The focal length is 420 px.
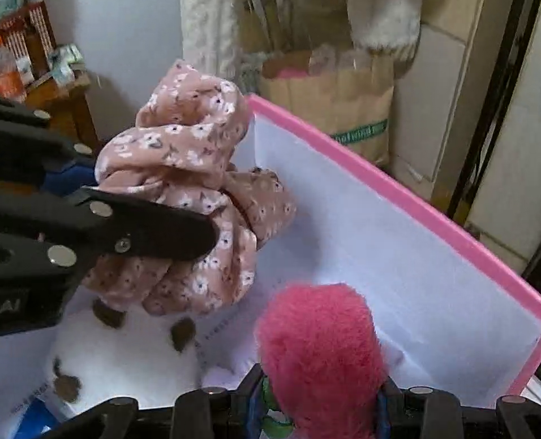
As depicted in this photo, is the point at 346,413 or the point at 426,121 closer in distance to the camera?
the point at 346,413

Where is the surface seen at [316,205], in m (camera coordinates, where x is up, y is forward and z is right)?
(0.008, 0.243, 0.026)

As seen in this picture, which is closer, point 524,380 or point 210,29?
point 524,380

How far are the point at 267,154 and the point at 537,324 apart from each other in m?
0.179

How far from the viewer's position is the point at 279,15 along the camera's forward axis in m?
1.225

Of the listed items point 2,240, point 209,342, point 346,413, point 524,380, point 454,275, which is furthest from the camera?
point 209,342

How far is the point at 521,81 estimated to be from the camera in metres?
0.713

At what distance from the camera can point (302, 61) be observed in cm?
100.5

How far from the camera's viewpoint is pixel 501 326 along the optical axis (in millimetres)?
164

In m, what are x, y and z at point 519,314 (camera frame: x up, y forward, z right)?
(-0.038, 0.152, 0.105)

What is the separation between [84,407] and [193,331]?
0.069m

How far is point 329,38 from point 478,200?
1.959ft

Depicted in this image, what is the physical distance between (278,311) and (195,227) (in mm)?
43

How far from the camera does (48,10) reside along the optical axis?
3.260 feet

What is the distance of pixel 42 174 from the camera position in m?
0.129

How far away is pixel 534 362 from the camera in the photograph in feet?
0.425

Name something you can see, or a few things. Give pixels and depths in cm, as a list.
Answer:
- fluffy pink plush (321, 351): 10.8 cm
- pink box (406, 204): 18.6 cm

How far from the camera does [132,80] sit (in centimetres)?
132.0
